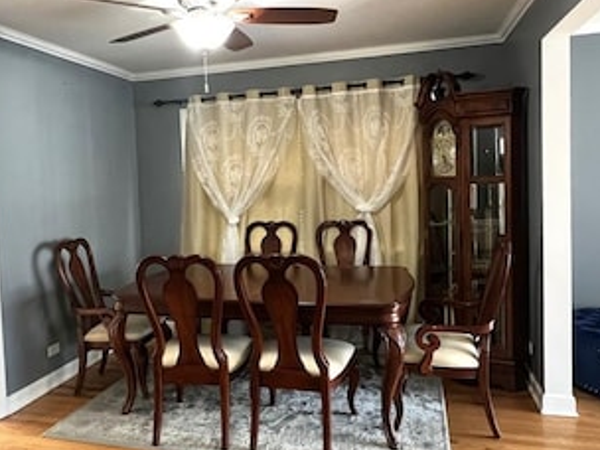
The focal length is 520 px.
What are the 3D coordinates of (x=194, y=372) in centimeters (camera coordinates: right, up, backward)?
(-59, -79, -281)

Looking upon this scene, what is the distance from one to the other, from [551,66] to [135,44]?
269 centimetres

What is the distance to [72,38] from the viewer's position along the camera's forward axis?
339cm

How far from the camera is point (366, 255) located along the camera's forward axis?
4.16m

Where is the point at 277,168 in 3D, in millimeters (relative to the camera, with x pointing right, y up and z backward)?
(-214, 482, -4337)

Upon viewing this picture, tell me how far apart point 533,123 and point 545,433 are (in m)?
1.75

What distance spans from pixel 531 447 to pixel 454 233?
1381 mm

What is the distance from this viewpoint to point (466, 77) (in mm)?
3964

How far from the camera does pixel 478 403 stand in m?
3.32

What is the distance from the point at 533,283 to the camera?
3372mm

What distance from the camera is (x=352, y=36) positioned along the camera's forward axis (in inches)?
148

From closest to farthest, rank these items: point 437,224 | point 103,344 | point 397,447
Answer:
point 397,447 → point 103,344 → point 437,224

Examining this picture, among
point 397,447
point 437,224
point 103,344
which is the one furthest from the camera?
point 437,224

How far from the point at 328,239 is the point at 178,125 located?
66.2 inches

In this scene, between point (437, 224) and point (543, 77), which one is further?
point (437, 224)

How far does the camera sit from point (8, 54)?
126 inches

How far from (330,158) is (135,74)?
6.25ft

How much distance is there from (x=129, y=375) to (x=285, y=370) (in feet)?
3.53

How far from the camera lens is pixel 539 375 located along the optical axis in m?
3.27

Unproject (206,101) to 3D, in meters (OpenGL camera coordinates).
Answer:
(-0.83, 1.07, -4.38)

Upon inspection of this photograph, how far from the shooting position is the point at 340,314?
9.03 ft

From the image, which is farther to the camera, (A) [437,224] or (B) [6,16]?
(A) [437,224]

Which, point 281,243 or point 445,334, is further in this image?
point 281,243
